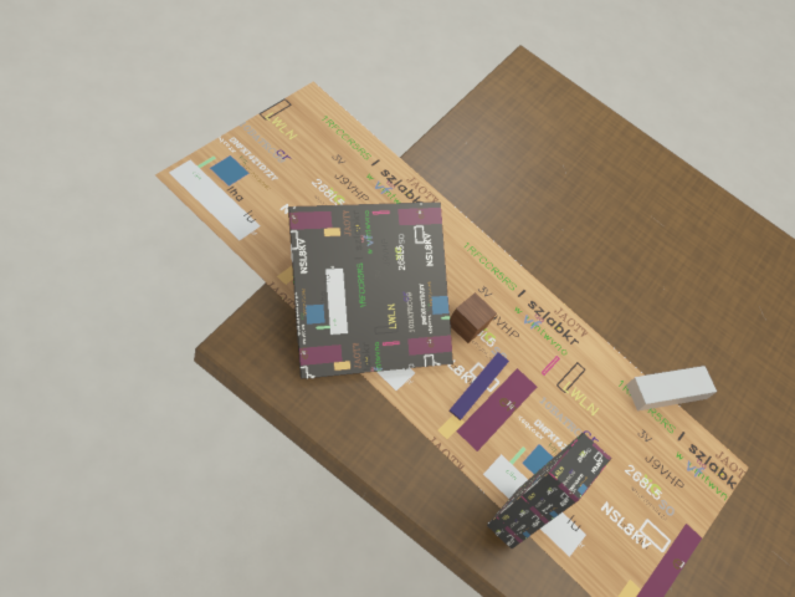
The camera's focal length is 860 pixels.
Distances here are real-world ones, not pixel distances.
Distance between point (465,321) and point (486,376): 5 centimeters
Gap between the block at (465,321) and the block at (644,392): 15 centimeters
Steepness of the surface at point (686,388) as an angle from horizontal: 0 deg
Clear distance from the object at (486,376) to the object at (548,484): 8 centimeters
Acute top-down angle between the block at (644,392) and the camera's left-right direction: 16 deg
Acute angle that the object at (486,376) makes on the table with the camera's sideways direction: 52 deg
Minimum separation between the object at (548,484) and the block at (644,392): 15 centimeters
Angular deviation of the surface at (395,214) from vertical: 62 deg
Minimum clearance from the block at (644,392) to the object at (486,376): 12 centimeters
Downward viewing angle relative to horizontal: 56 deg
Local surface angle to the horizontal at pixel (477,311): 0 deg
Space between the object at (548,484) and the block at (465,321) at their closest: 14 centimeters
